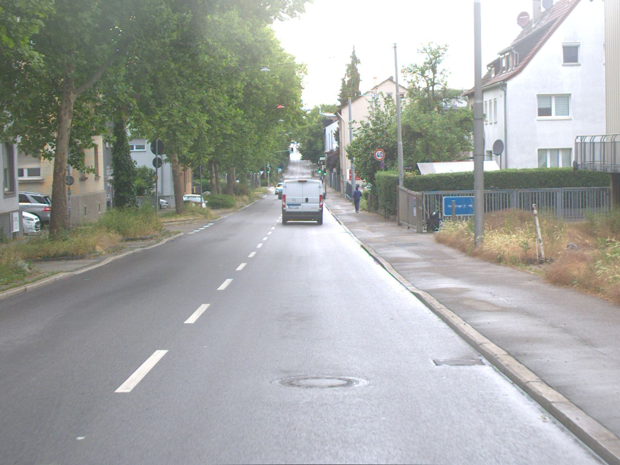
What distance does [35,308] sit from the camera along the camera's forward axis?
62.3 ft

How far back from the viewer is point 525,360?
39.7ft

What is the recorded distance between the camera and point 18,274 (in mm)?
23605

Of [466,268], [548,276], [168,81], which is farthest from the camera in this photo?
[168,81]

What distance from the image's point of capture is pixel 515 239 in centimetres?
3117

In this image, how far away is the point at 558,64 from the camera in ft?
229

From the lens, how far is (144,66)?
45.5m

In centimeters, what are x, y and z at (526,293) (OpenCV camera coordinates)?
(324, 92, 1984)

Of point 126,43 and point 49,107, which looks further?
point 49,107

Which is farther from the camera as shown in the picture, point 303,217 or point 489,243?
point 303,217

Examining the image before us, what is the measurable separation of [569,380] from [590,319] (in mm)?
4960

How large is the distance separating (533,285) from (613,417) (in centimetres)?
1265

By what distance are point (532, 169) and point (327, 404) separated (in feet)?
179

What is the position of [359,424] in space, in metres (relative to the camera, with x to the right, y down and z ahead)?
(0.35, 1.34, 9.29)

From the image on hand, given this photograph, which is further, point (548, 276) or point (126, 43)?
point (126, 43)

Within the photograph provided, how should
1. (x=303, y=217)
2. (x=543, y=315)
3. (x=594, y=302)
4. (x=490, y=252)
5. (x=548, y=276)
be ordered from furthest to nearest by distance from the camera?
(x=303, y=217) → (x=490, y=252) → (x=548, y=276) → (x=594, y=302) → (x=543, y=315)

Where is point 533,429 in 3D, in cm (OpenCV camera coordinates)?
(152, 133, 904)

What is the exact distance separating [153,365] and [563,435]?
4795mm

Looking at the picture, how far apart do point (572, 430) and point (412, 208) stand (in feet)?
168

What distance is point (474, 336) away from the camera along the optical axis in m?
14.8

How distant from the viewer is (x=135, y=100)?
45.8 metres

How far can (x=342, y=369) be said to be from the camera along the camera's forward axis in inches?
482

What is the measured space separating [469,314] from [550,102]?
54.9 meters
